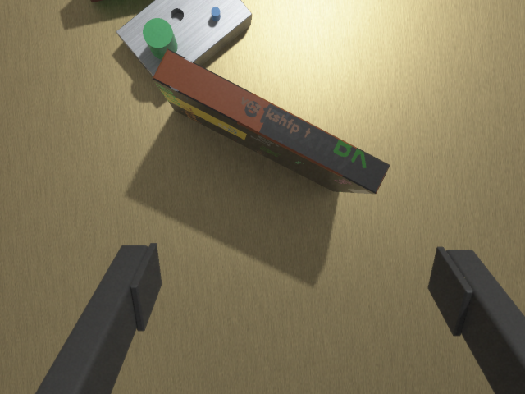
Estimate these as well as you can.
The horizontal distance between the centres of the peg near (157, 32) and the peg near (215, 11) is 4.1 cm.
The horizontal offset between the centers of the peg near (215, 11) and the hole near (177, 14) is 2.6 cm.
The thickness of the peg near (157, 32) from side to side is 1.9 cm.
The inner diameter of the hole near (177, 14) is 0.9 cm.
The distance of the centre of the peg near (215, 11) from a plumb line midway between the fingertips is 14.8 cm.
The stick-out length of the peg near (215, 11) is 0.9 cm.
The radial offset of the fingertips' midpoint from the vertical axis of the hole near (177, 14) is 15.6 cm.
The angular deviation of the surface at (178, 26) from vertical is 90°.
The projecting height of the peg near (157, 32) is 2.5 cm.
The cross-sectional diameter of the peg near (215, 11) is 0.6 cm.
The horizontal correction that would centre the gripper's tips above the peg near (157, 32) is 14.0 cm.
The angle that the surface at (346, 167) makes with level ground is 0°.
